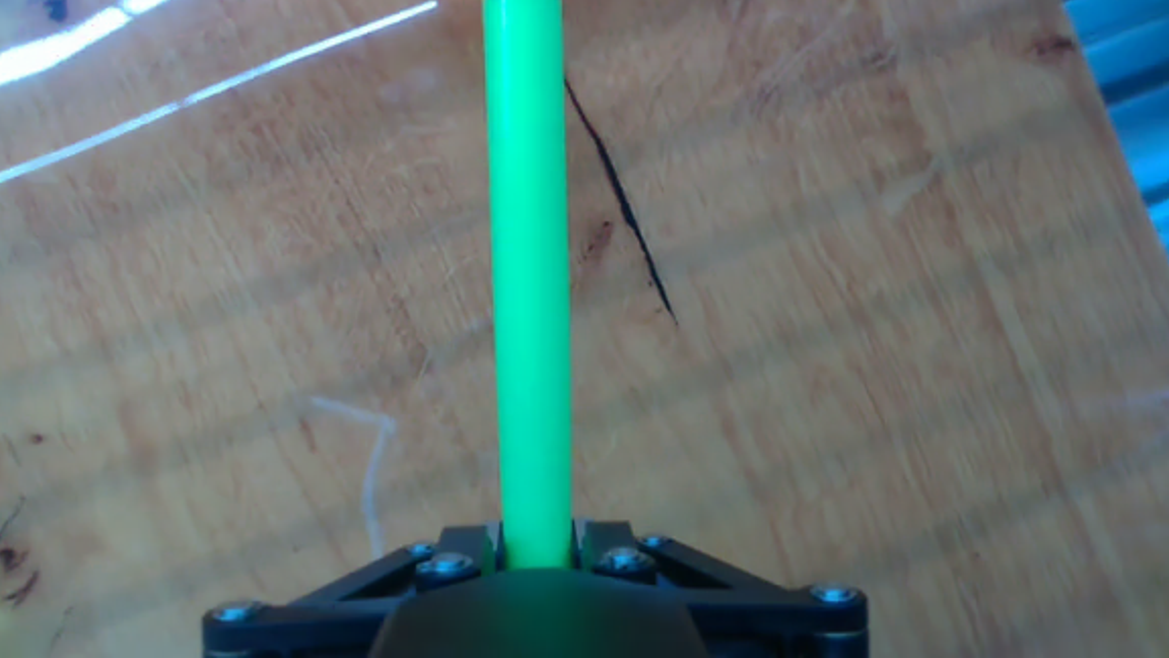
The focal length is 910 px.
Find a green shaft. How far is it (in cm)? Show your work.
Position in the image: (520, 9)
Edges: (494, 278), (567, 276)
Size in pixels = √((567 − 494)² + (278 − 276)²) = 73 px
Real size ≈ 1.1 cm
Distance from the camera = focal length × real size ÷ size in pixels = 910 × 1.1 ÷ 73 = 13.7 cm
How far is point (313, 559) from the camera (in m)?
0.303
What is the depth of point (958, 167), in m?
0.315
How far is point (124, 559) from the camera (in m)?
0.300
